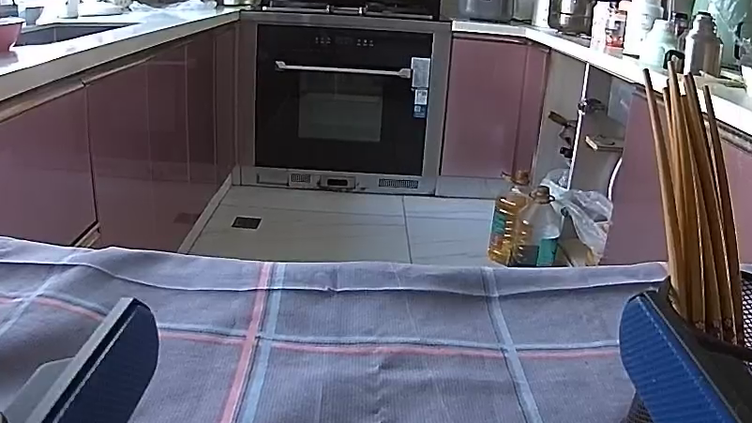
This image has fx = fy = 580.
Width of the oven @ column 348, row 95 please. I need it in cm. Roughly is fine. 85 centimeters
